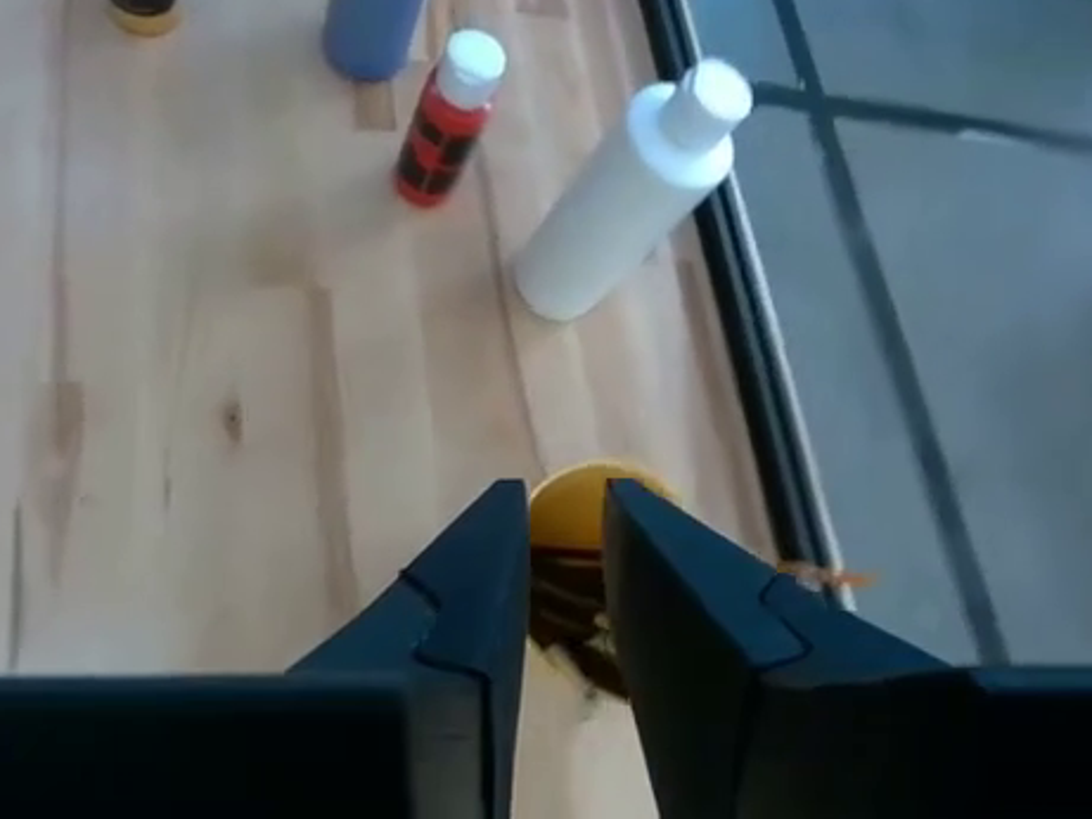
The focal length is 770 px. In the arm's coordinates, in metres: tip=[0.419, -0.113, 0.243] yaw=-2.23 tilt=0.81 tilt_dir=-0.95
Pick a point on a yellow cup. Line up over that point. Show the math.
Yellow cup: pixel (567, 500)
Going straight down, the gripper lands at: (360, 650)
Gap right in the image ≈ 0.065 m
Gap up in the image ≈ 0.052 m
Image right, in the arm's axes = (cos(yaw), sin(yaw)) = (cos(-2.23), sin(-2.23)) = (-0.612, -0.790)
Image up, in the arm's axes = (-sin(yaw), cos(yaw)) = (0.790, -0.612)
Move = gap right * image right + gap up * image up = 0.065 * (-0.612, -0.790) + 0.052 * (0.790, -0.612) = (0.001, -0.083) m
Goal = tip + move = (0.419, -0.113) + (0.001, -0.083) = (0.420, -0.196) m
Distance to move = sqrt(0.001^2 + (-0.083)^2) = 0.083 m
Lined up before the move (within 0.02 m)? 0.083 >= 0.02, so no
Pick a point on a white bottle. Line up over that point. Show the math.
White bottle: pixel (662, 159)
Going straight down, the gripper lands at: (360, 650)
Gap right in the image ≈ 0.086 m
Gap up in the image ≈ 0.174 m
Image right, in the arm's axes = (cos(yaw), sin(yaw)) = (cos(-2.23), sin(-2.23)) = (-0.612, -0.790)
Image up, in the arm's axes = (-sin(yaw), cos(yaw)) = (0.790, -0.612)
Move = gap right * image right + gap up * image up = 0.086 * (-0.612, -0.790) + 0.174 * (0.790, -0.612) = (0.085, -0.174) m
Goal = tip + move = (0.419, -0.113) + (0.085, -0.174) = (0.504, -0.287) m
Distance to move = sqrt(0.085^2 + (-0.174)^2) = 0.194 m
Lined up before the move (within 0.02 m)? 0.194 >= 0.02, so no
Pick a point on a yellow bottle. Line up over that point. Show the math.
Yellow bottle: pixel (136, 5)
Going straight down, the gripper lands at: (360, 650)
Gap right in the image ≈ -0.138 m
Gap up in the image ≈ 0.295 m
Image right, in the arm's axes = (cos(yaw), sin(yaw)) = (cos(-2.23), sin(-2.23)) = (-0.612, -0.790)
Image up, in the arm's axes = (-sin(yaw), cos(yaw)) = (0.790, -0.612)
Move = gap right * image right + gap up * image up = -0.138 * (-0.612, -0.790) + 0.295 * (0.790, -0.612) = (0.318, -0.072) m
Goal = tip + move = (0.419, -0.113) + (0.318, -0.072) = (0.737, -0.185) m
Distance to move = sqrt(0.318^2 + (-0.072)^2) = 0.326 m
Lined up before the move (within 0.02 m)? 0.326 >= 0.02, so no
